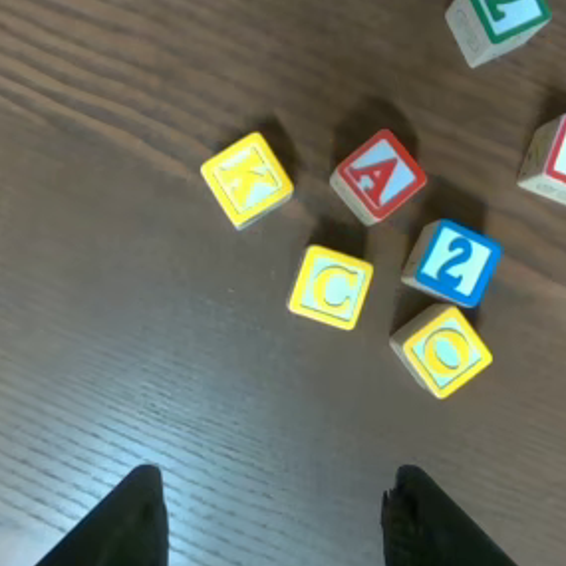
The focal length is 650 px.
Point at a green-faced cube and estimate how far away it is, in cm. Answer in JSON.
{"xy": [497, 14], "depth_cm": 27.7}
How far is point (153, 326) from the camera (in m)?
0.303
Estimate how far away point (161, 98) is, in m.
0.303
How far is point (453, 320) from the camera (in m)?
0.275
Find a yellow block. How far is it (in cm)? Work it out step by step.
Pixel: (247, 175)
Edges: (228, 149), (267, 212)
Size in the image = sqrt((267 - 228)^2 + (212 - 149)^2) = 74 px
Actual size ≈ 3.1 cm
Distance = focal length * actual size / size in the image = 650 * 3.1 / 74 = 27.2 cm
